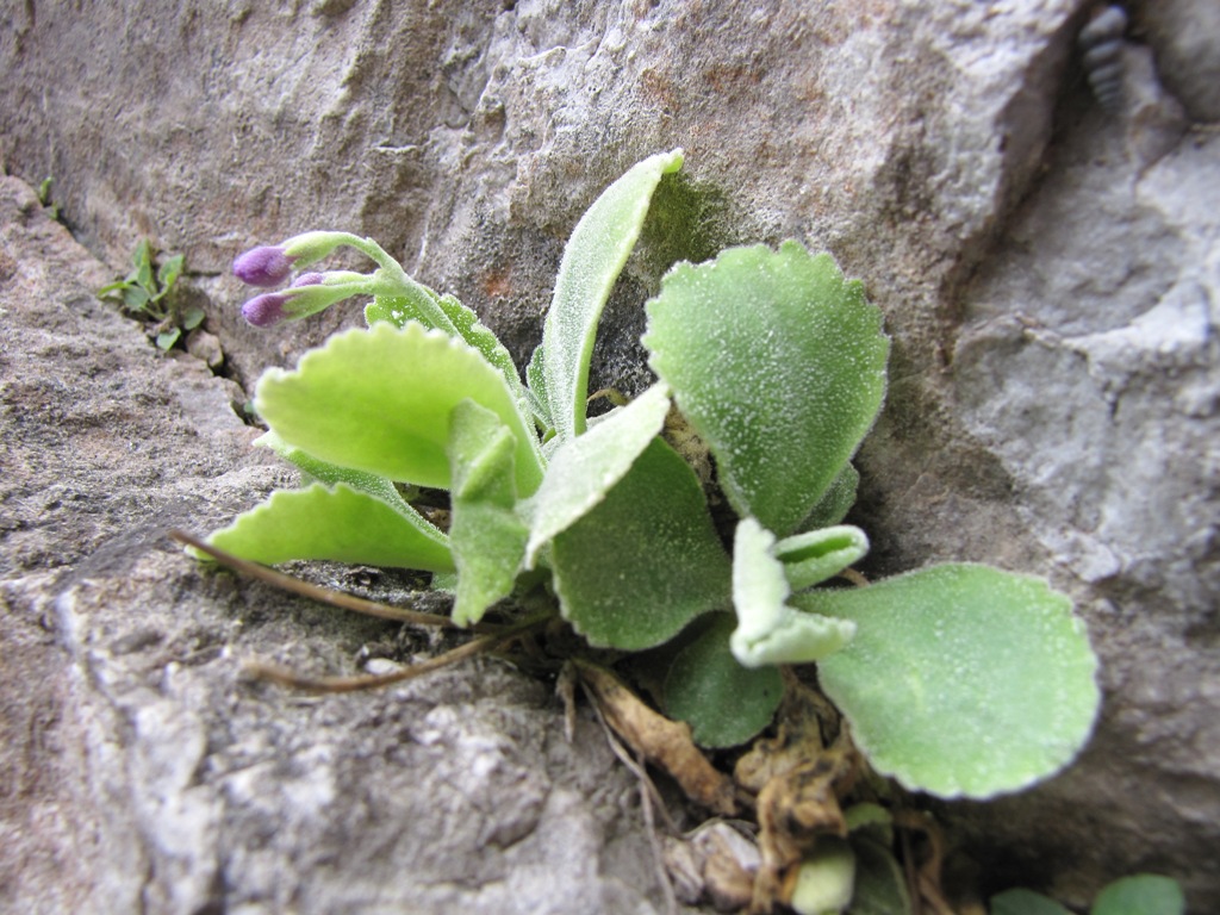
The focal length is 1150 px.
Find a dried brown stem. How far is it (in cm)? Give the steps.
Pixel: (318, 590)
Edges: (169, 536), (502, 628)
Size in pixels = √((502 - 169)² + (628 - 536)²) = 345 px
True size ≈ 4.7 cm
Distance from the camera = focal length × true size / size in pixels = 1150 × 4.7 / 345 = 15.7 cm
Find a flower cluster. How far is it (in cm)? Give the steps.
Pixel: (304, 285)
Edges: (243, 282), (374, 274)
Size in pixels = √((374 - 243)² + (282 - 274)²) = 131 px
True size ≈ 2.1 cm
Distance from the camera = focal length × true size / size in pixels = 1150 × 2.1 / 131 = 18.4 cm
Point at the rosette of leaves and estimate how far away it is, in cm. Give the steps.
Pixel: (649, 510)
Edges: (313, 352), (1095, 693)
Size in pixels = √((1095 - 313)² + (693 - 352)²) = 853 px
True size ≈ 11.2 cm
Distance from the camera = focal length × true size / size in pixels = 1150 × 11.2 / 853 = 15.1 cm
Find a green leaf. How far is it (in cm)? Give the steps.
Pixel: (960, 678)
Edges: (792, 601), (1095, 715)
Size in pixels = √((1095 - 792)² + (715 - 601)²) = 324 px
True size ≈ 3.9 cm
Distance from the camera = focal length × true size / size in pixels = 1150 × 3.9 / 324 = 13.8 cm
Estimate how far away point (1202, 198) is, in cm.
13.7
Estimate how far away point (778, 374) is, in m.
0.16
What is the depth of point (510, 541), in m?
0.14
